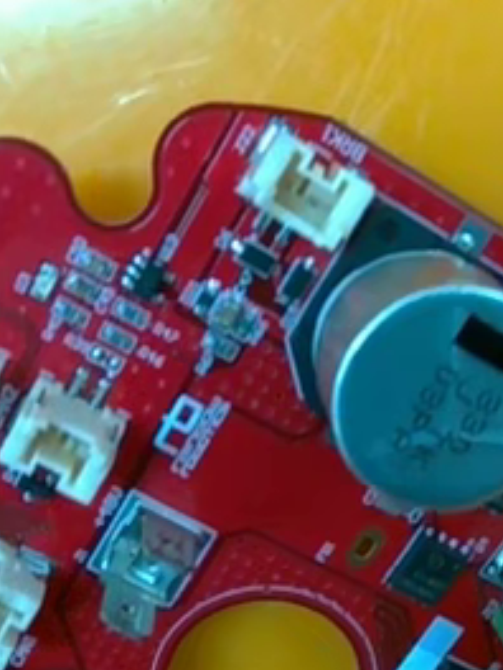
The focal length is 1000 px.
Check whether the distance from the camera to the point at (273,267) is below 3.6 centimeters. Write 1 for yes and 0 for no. 0
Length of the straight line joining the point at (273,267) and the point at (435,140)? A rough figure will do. 2 centimeters
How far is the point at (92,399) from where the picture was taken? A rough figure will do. 8 centimeters
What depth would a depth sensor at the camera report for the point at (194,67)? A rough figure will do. 9 centimeters
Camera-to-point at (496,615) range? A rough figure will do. 9 centimeters
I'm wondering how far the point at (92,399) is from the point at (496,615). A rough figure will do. 4 centimeters
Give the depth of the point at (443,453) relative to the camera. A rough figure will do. 7 centimeters
